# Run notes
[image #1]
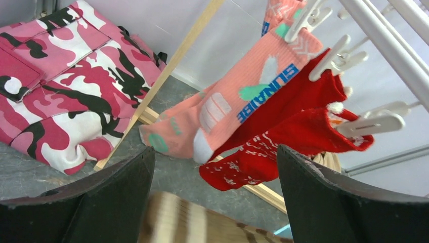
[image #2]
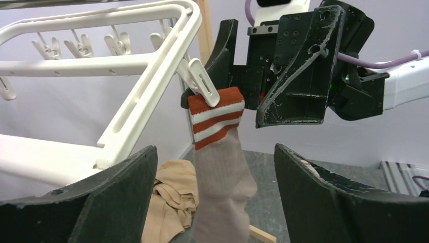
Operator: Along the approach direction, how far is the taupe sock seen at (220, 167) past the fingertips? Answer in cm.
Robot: ~4.2 centimetres
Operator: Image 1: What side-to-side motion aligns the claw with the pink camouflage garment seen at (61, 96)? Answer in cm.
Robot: Left by 25.4 centimetres
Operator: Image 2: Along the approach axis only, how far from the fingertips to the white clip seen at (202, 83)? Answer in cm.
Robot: ~7.5 centimetres
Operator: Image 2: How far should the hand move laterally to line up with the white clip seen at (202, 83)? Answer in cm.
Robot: Left by 1.2 centimetres
